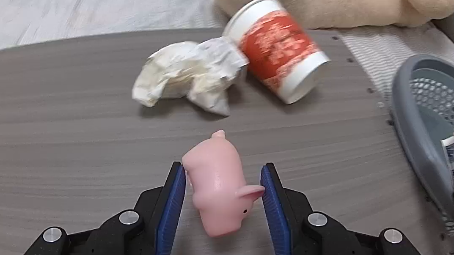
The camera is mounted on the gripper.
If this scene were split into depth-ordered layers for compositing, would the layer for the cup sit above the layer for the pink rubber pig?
no
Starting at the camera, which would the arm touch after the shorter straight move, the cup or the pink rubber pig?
the pink rubber pig
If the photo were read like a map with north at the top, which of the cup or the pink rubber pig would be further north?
the cup
